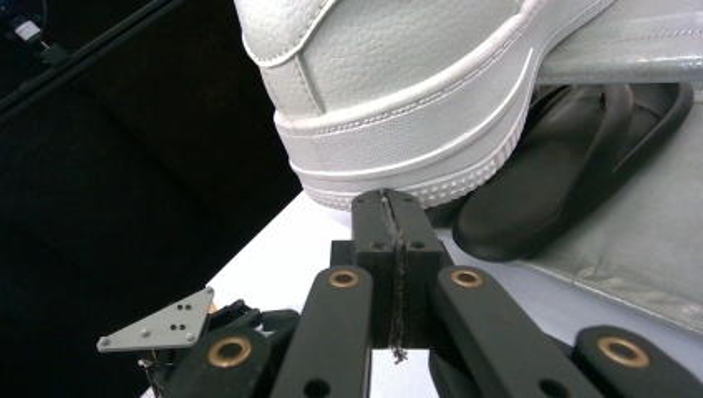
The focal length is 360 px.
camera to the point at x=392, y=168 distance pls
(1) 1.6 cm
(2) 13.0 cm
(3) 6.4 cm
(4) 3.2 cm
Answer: (2)
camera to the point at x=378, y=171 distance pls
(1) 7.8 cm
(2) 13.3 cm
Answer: (2)
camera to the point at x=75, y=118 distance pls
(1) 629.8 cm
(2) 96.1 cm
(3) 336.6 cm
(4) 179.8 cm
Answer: (2)
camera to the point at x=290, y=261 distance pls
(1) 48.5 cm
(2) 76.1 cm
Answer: (1)
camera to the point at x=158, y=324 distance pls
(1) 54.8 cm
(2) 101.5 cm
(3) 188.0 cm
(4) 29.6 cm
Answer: (4)
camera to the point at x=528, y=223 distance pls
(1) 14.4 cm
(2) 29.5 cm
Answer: (2)
